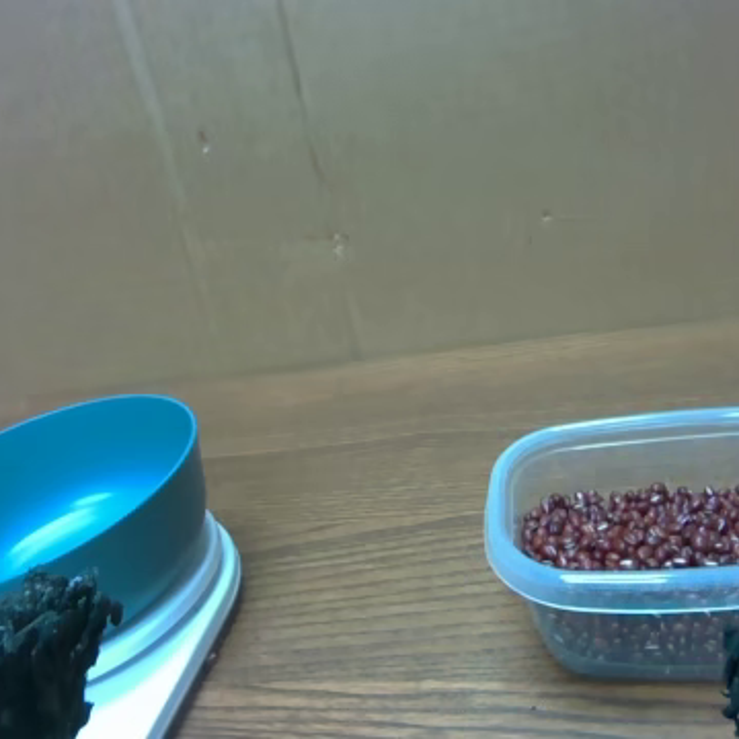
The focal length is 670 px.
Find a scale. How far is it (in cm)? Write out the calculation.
Pixel: (154, 655)
Edges: (136, 620), (206, 664)
Span in the image = √((206 - 136)² + (664 - 620)²) = 83 px
Physical span ≈ 4.0 cm
Distance = focal length × physical span / span in the image = 670 × 4.0 / 83 = 32.3 cm
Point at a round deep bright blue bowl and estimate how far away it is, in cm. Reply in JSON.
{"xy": [68, 495], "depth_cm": 40.9}
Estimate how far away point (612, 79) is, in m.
0.533
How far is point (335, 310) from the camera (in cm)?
64.6
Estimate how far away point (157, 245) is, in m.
0.642
